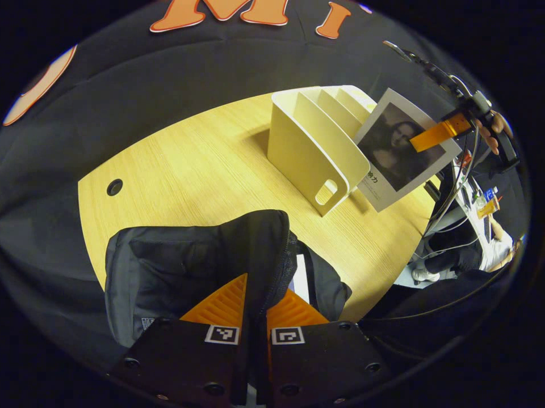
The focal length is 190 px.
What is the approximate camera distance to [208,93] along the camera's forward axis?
17.39 inches

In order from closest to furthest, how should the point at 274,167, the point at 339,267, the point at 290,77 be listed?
the point at 339,267 → the point at 274,167 → the point at 290,77

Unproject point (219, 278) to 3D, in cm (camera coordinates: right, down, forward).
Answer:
(-8.8, 14.5, 27.7)

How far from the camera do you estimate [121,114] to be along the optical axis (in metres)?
0.291

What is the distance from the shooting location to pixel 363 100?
0.383m

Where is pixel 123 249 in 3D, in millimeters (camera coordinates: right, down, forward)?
(-268, 93, 238)

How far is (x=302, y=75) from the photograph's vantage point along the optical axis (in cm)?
57.4

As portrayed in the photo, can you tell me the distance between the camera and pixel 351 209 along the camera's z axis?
0.420 m

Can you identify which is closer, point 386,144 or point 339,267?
point 386,144

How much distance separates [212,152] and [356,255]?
0.457 meters

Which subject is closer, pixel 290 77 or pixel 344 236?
pixel 344 236

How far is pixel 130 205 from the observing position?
33.8cm

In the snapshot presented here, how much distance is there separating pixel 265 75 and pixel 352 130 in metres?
0.401

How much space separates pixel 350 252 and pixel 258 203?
241 millimetres

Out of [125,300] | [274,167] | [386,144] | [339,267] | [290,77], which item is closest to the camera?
[125,300]

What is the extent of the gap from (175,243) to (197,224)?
3.05 inches

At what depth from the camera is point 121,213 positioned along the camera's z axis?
0.324 meters

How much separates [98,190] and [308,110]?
0.600 meters

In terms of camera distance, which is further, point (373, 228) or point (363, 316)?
point (373, 228)

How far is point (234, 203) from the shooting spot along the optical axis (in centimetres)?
38.3

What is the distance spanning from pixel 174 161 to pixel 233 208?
0.225 metres

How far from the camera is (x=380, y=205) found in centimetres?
35.5

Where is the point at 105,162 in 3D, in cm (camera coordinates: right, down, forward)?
(-51.7, -15.5, 37.6)
